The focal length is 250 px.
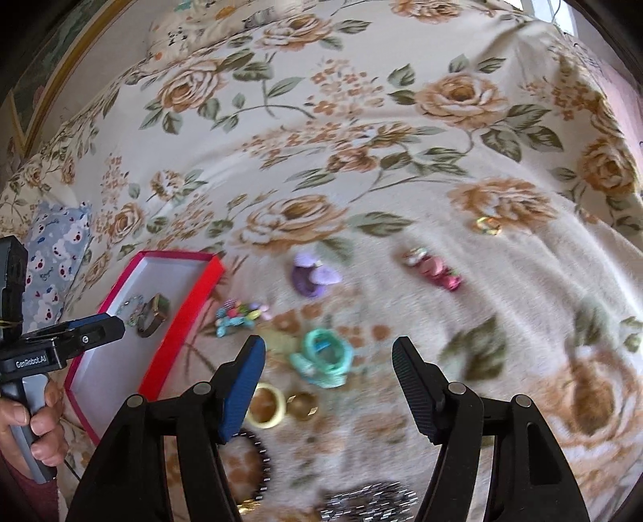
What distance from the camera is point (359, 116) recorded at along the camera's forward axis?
15.82 inches

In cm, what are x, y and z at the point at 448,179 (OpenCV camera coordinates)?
(16.6, -13.1, 29.1)

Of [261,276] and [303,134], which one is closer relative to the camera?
[261,276]

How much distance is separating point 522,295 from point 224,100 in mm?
597

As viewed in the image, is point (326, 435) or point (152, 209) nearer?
point (326, 435)

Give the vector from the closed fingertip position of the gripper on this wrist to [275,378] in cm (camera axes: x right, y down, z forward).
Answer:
(-4.2, 4.7, 5.6)

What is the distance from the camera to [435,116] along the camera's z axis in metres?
0.37

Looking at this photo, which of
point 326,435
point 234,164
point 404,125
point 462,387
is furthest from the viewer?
point 234,164

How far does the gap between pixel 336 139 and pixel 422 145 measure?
0.16 m

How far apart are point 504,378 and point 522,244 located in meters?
0.14

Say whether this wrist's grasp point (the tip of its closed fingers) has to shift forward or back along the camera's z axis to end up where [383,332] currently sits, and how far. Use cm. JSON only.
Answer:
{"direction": "forward", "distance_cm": 5.5}

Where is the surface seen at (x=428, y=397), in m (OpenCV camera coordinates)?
(0.034, 0.041, 0.071)

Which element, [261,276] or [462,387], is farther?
[261,276]

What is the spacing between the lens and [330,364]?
165mm

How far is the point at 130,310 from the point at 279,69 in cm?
52.2

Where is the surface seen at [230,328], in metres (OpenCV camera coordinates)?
(-0.098, 0.054, 0.234)

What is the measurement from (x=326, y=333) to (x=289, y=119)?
1.405ft

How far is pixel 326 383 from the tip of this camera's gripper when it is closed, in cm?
4.8

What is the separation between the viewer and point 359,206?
11.54 inches

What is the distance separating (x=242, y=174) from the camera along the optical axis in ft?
1.47

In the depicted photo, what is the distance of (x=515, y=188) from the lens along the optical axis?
0.25 m

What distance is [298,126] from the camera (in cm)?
42.8

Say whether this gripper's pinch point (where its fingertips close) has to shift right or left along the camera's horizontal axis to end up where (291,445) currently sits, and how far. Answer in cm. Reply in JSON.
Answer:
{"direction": "left", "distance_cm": 2.5}

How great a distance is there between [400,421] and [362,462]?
37 millimetres

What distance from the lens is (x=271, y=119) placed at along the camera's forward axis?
0.42 metres

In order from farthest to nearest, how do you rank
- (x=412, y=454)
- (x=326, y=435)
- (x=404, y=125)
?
(x=404, y=125), (x=326, y=435), (x=412, y=454)

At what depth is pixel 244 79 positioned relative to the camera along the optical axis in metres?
0.38
